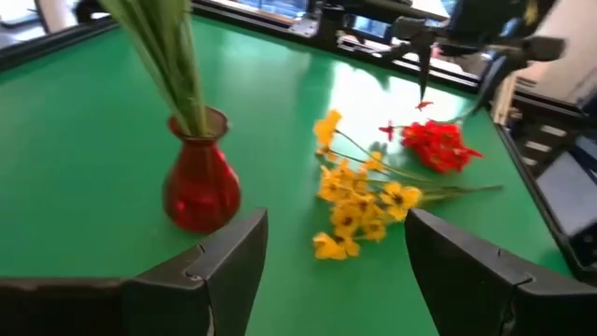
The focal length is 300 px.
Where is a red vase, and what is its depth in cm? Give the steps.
Position in the image: (201, 188)
Endpoints: (171, 170), (232, 170)
Apparent span = 232 - 171 = 61 px
Real span ≈ 4.7 cm
Distance from the camera = focal length × real span / apparent span = 300 × 4.7 / 61 = 23.1 cm
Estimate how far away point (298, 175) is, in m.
0.358
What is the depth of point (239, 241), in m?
0.078
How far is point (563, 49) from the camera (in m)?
0.320
